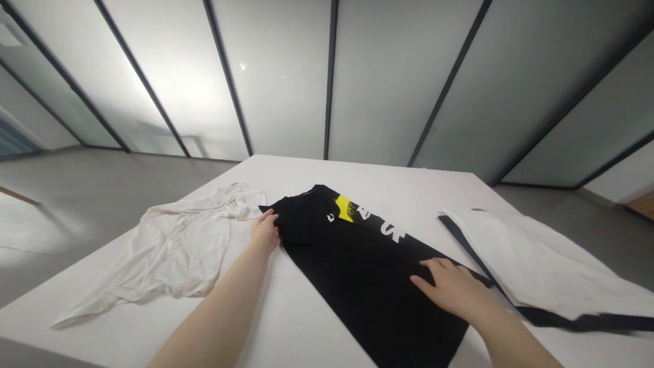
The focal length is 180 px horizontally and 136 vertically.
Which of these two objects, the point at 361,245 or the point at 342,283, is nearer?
the point at 342,283

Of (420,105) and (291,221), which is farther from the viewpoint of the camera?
(420,105)

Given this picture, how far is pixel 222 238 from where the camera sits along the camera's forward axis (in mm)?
494

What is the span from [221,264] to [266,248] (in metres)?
0.123

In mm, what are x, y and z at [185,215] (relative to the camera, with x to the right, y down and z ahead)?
(-457, 135, 571)

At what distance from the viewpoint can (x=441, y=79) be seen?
1.576 meters

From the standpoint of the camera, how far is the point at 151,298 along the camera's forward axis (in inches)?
13.66

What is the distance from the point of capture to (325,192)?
2.368ft

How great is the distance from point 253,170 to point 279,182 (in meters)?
0.213

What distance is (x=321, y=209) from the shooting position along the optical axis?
2.055 feet

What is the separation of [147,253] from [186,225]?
11.5 centimetres

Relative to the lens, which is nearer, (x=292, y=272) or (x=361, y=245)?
(x=292, y=272)

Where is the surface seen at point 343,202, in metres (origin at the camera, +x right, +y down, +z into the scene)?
(0.059, 0.090, 0.668)

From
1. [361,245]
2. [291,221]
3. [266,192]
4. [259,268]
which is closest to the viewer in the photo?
[259,268]

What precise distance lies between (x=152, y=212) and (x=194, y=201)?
0.426 feet

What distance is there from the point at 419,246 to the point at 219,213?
0.608 metres

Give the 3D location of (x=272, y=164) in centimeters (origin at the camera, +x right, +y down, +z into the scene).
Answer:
(-29.1, -13.3, 97.3)

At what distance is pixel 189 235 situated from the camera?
19.64 inches

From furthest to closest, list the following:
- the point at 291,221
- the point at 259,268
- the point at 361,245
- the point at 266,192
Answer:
the point at 266,192, the point at 291,221, the point at 361,245, the point at 259,268

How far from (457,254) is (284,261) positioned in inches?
17.52

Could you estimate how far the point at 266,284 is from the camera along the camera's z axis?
1.226ft

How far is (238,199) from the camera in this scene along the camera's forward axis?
0.646m

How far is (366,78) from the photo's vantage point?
1.645 meters
